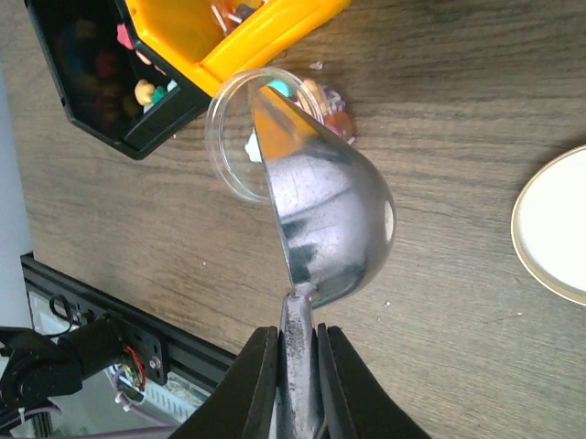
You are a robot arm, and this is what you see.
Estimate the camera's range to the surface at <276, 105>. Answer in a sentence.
Measured from the camera, the surface at <276, 105> is 11 cm away.
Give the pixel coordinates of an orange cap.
I can't see the orange cap here.
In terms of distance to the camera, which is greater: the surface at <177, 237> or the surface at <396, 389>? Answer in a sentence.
Comparing how far the surface at <177, 237> and the surface at <396, 389> are from the camera, the farther is the surface at <177, 237>.
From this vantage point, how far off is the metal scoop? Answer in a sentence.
Measured from the camera, the metal scoop is 10 cm away.
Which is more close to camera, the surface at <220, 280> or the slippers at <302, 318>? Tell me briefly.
I don't see the slippers anywhere in the frame.
